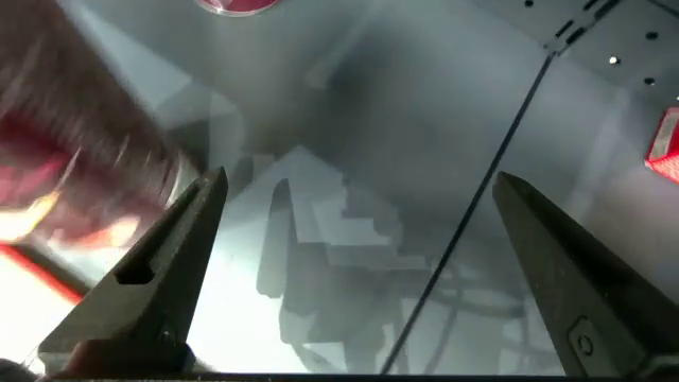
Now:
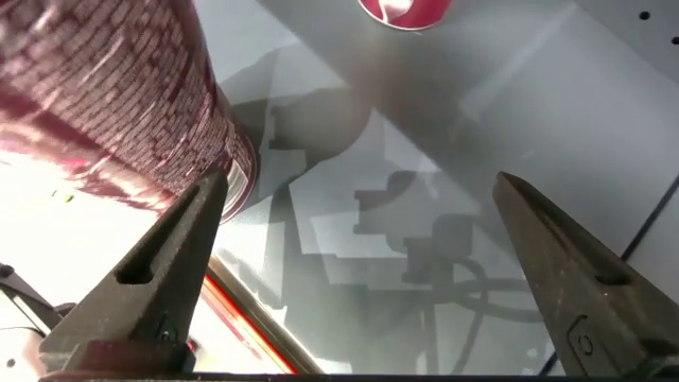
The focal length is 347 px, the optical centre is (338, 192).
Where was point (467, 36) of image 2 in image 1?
[310, 14]
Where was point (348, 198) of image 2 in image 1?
hidden
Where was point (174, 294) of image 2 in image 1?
on the gripper
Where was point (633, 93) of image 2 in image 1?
[477, 42]
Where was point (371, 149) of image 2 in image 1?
[225, 138]
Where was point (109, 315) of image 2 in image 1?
on the gripper
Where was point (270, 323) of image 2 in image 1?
hidden
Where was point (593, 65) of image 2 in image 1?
[437, 21]
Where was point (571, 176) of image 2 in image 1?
[427, 128]
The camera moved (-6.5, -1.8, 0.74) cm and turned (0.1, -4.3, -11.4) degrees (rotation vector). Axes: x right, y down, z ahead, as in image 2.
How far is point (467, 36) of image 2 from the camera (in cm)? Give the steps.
In image 1: (310, 14)
Lens distortion: small
Without the rotation = (310, 14) rotated by (-0.1, 4.3, 11.4) degrees = (372, 15)
Parallax in x = 372 - 467 = -95 px
Pixels from centre = 372 - 338 = 34 px
Depth = (focal length * move right - pixels from centre * move ahead) / parallax = (347 * (-6.5) - 34 * 0.74) / (-95) = (-2255.5 - 25.16) / (-95) = -2280.66 / (-95) = 24.0 cm
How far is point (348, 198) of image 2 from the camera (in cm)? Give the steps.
In image 1: hidden, so can't triangulate
Depth by eye ~ 19.6 cm
